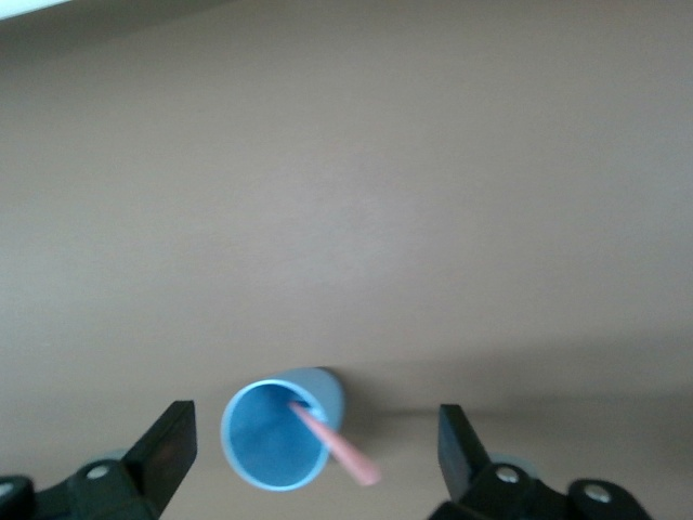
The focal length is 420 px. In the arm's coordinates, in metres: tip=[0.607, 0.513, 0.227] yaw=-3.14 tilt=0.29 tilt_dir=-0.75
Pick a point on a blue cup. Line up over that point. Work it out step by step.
Blue cup: pixel (271, 449)
Going straight down, the gripper lands at: (388, 345)
Offset right in the image: about -0.084 m
Offset up in the image: about -0.072 m
Image right, in the arm's axes = (cos(yaw), sin(yaw)) = (cos(-3.14), sin(-3.14)) = (-1.000, -0.002)
Image up, in the arm's axes = (-sin(yaw), cos(yaw)) = (0.002, -1.000)
Move = offset right * image right + offset up * image up = -0.084 * (-1.000, -0.002) + (-0.072) * (0.002, -1.000) = (0.084, 0.072) m
New position = tip + move = (0.607, 0.513) + (0.084, 0.072) = (0.691, 0.585) m
Length of the move = sqrt(0.084^2 + 0.072^2) = 0.111 m
Lined up to begin with (within 0.02 m)? 0.111 >= 0.02, so no
